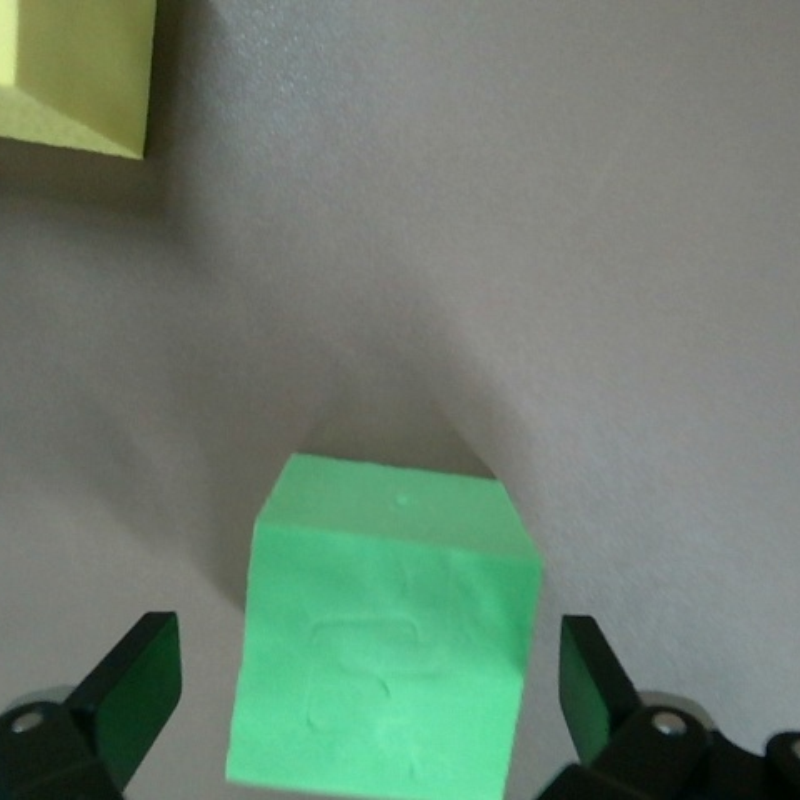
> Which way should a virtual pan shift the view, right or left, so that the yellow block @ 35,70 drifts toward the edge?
Right.
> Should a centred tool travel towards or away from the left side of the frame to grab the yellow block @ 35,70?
Towards.
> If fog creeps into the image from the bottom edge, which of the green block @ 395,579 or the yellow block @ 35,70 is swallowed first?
The green block.
